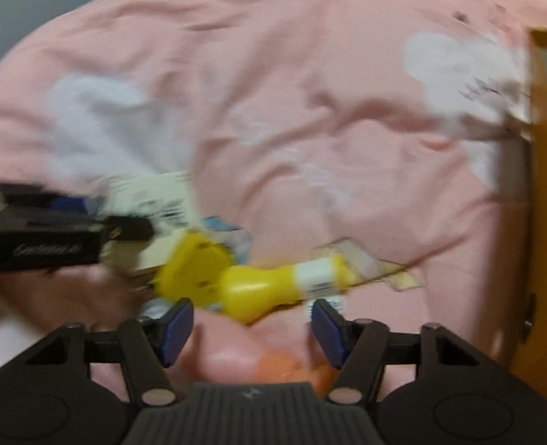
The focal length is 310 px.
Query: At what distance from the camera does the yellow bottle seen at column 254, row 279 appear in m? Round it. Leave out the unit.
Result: 0.20
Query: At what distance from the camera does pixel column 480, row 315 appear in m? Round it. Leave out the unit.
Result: 0.16
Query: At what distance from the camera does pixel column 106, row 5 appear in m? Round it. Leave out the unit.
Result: 0.26
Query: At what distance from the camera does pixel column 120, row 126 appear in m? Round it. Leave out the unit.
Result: 0.24
